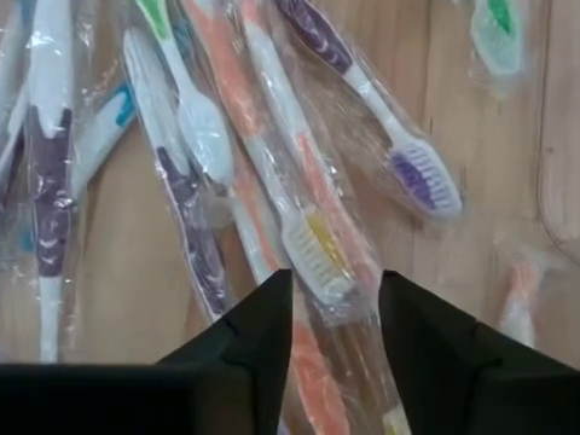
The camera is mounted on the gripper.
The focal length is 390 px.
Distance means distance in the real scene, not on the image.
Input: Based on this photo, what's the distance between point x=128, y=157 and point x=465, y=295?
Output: Taking depth into account, point x=128, y=157 and point x=465, y=295 are 13.2 cm apart.
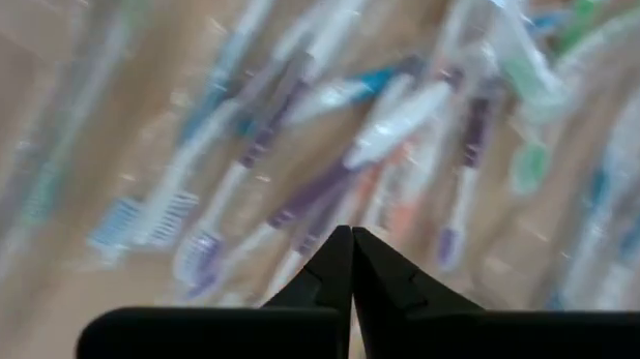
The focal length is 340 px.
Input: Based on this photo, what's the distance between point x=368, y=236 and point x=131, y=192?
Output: Taking depth into account, point x=368, y=236 and point x=131, y=192 are 12.0 cm apart.
